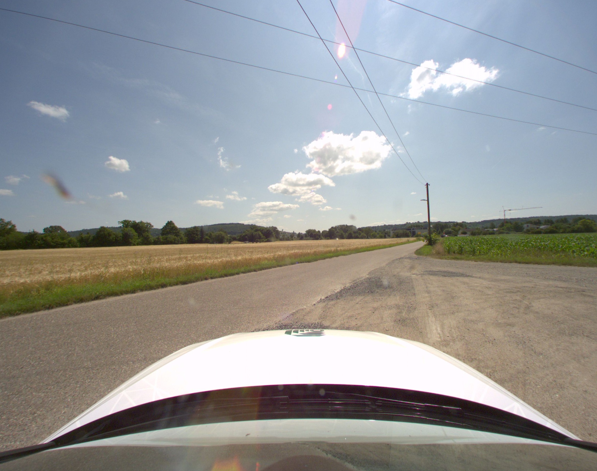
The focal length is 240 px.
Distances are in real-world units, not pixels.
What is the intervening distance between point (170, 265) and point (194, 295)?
4.14 m

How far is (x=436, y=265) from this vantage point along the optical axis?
11781 mm

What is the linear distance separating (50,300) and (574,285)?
524 inches

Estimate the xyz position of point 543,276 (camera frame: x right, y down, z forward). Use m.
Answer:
(8.18, 1.36, 7.90)

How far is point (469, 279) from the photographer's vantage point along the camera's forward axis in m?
7.78

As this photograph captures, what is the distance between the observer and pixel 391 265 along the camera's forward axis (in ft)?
39.4

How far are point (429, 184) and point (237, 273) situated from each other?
99.2ft

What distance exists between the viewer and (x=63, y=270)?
8.33 m

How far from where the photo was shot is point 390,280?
25.6ft

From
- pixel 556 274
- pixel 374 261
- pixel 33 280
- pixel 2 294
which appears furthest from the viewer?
pixel 374 261

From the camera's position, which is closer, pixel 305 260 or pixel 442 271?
pixel 442 271

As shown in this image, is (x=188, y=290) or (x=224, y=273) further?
(x=224, y=273)

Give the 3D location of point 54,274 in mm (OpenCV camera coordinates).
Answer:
(-7675, 1211, 7646)

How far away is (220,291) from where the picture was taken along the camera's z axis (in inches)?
267

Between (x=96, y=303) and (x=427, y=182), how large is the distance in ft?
114

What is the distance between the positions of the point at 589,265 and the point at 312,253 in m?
13.8

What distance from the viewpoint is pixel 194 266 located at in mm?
10151

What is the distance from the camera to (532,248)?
46.3ft

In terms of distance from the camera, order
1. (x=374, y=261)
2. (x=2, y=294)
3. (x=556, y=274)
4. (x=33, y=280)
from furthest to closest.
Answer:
(x=374, y=261)
(x=556, y=274)
(x=33, y=280)
(x=2, y=294)

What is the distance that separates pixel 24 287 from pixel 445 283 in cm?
1172

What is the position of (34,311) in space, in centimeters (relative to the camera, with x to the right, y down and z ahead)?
(-548, 157, 505)

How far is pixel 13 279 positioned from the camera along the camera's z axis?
698 cm

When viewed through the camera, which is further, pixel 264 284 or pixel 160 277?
pixel 160 277
